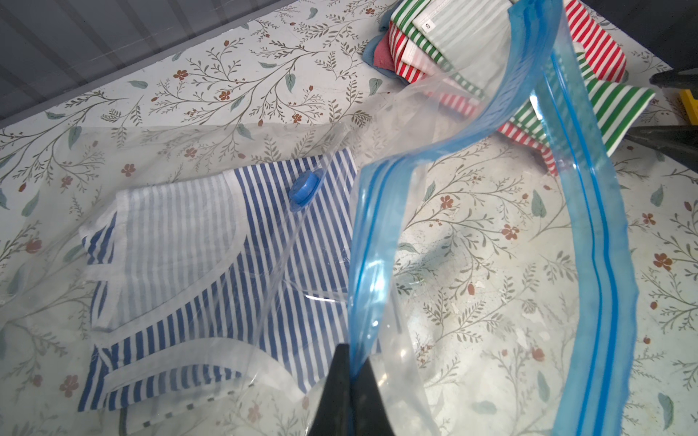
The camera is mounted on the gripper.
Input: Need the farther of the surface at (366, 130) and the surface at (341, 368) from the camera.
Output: surface at (366, 130)
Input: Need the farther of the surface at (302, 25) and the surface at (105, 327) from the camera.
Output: surface at (302, 25)
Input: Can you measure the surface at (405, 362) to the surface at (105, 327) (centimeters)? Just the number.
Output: 29.6
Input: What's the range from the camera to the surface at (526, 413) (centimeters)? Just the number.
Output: 22.3
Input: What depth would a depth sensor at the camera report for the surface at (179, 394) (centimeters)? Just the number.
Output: 22.4
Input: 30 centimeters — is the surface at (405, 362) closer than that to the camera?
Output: Yes.
